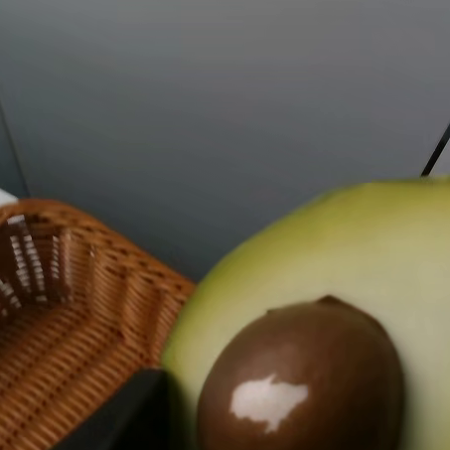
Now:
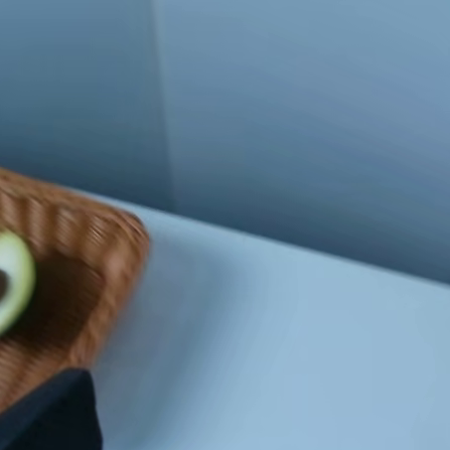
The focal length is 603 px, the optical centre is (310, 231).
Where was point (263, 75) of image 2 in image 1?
out of view
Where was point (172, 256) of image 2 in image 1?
out of view
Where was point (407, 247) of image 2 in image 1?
out of view
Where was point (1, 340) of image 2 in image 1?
out of view
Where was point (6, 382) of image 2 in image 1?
out of view
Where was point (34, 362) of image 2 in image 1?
out of view
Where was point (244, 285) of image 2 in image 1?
out of view
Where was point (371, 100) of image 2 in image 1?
out of view
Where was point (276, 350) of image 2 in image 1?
out of view
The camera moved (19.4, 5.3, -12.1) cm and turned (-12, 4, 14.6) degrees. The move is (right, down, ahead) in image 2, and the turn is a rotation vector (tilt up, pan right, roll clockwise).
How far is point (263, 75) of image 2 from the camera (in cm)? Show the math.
Match in image 1: out of view, so can't triangulate
Depth by eye ≈ 47.1 cm
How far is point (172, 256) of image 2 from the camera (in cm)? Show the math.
Match in image 1: out of view, so can't triangulate
Depth by eye ≈ 53.9 cm
